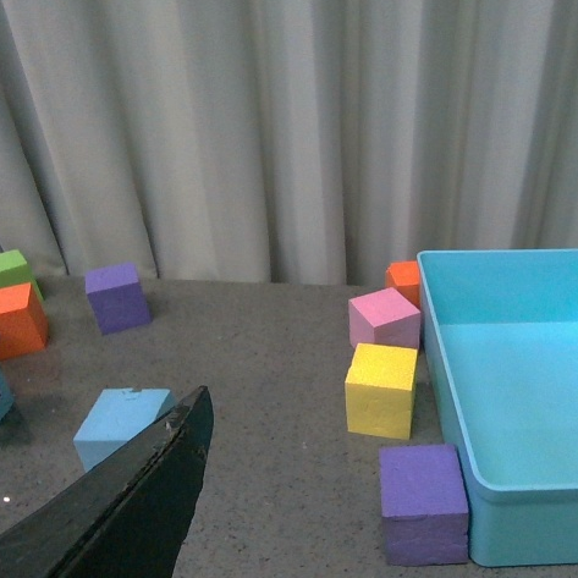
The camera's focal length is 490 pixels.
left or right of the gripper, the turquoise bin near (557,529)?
Right
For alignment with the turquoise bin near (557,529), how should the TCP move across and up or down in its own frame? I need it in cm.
11.9 cm to the right and 22.3 cm down
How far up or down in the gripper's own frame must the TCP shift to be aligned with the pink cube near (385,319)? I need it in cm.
21.3 cm down
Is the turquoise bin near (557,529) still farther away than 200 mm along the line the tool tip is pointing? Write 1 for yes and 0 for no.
0
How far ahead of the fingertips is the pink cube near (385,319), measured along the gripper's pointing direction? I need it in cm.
Approx. 35.2 cm
